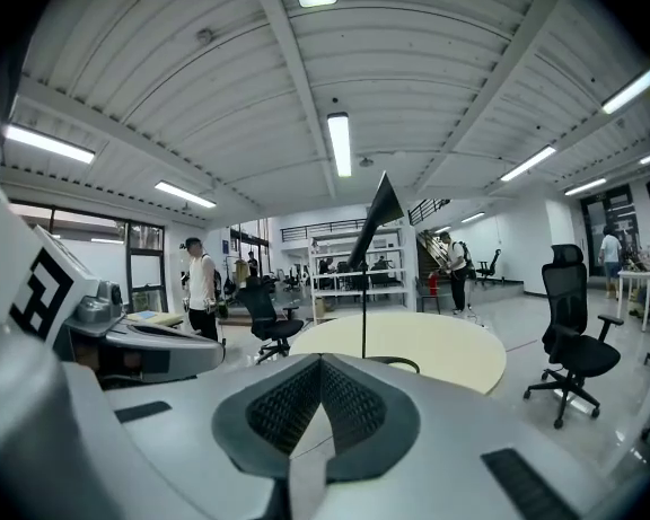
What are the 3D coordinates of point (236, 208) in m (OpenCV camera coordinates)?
(-2.292, -1.368, 4.065)

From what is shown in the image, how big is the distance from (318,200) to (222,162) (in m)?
2.363

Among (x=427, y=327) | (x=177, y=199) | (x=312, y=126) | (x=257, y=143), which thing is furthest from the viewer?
(x=177, y=199)

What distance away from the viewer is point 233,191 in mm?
3153

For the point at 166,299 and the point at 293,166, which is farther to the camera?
the point at 166,299

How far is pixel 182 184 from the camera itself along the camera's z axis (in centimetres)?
242.3

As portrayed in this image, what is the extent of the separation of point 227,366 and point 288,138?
10.644 ft

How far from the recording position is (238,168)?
8.225ft

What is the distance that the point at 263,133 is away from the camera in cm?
188.3

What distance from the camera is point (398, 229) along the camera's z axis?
3528 millimetres

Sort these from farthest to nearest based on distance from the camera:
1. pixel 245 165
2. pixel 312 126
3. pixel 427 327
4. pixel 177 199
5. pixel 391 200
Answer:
pixel 177 199 > pixel 245 165 > pixel 312 126 > pixel 427 327 > pixel 391 200

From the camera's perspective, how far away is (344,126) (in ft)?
5.025

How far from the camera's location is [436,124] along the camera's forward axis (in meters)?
1.791

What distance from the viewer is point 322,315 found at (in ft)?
11.435

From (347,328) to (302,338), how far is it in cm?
29.2

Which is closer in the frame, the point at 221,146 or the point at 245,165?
the point at 221,146

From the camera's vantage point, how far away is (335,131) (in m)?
1.592

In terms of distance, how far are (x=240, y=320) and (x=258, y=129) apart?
3993 mm

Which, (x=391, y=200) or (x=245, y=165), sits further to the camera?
(x=245, y=165)

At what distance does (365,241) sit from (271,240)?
628.7 cm

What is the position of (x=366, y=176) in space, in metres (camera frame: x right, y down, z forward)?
(0.850, -1.729, 3.309)

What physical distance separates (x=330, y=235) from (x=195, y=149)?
9.300 ft

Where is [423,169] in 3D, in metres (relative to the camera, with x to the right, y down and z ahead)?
(2.010, -1.856, 3.015)
